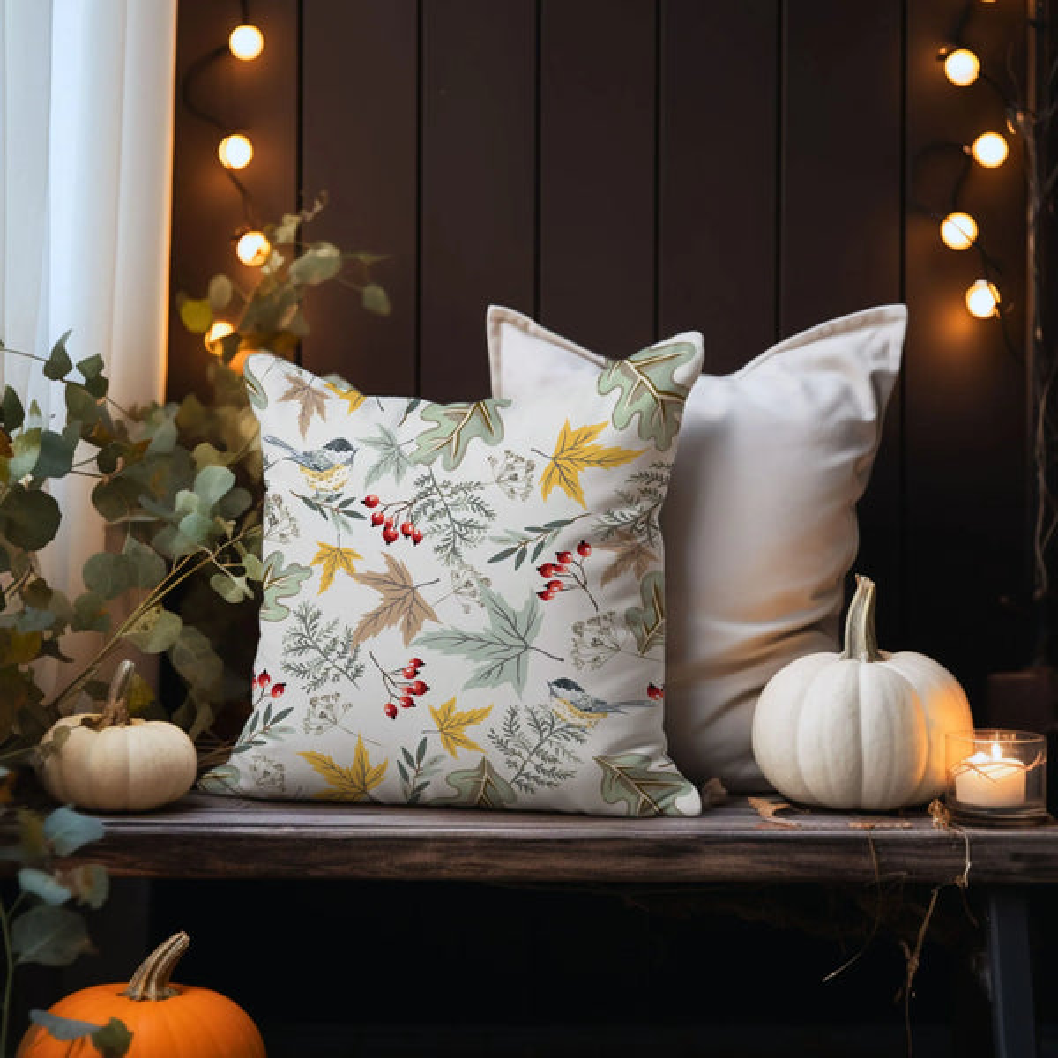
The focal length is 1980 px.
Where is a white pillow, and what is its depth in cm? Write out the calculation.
Position in the image: (746, 514)
Edges: (732, 789), (760, 355)
Span in pixels = sqrt((760 - 732)^2 + (789 - 355)^2) = 435 px
Real span: about 43.7 cm
Depth = focal length * real span / span in pixels = 1980 * 43.7 / 435 = 198.9 cm
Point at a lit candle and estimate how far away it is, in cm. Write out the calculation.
Position in the image: (990, 780)
Edges: (956, 776), (1023, 783)
Span in pixels = sqrt((1023 - 956)^2 + (783 - 776)^2) = 67 px
Real span: about 6.2 cm
Depth = focal length * real span / span in pixels = 1980 * 6.2 / 67 = 183.2 cm
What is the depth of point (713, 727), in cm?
199.5
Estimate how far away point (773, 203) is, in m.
2.33
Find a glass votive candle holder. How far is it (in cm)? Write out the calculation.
Position in the image: (997, 776)
Edges: (946, 759), (1046, 792)
Span in pixels = sqrt((1046 - 946)^2 + (792 - 759)^2) = 105 px
Real span: about 9.8 cm
Depth = focal length * real span / span in pixels = 1980 * 9.8 / 105 = 184.8 cm
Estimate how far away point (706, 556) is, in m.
1.98
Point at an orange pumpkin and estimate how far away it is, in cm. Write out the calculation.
Position in the image: (154, 1016)
Edges: (30, 1027), (249, 1016)
Span in pixels = sqrt((249 - 30)^2 + (1027 - 1016)^2) = 219 px
Real span: about 20.1 cm
Depth = focal length * real span / span in pixels = 1980 * 20.1 / 219 = 181.7 cm
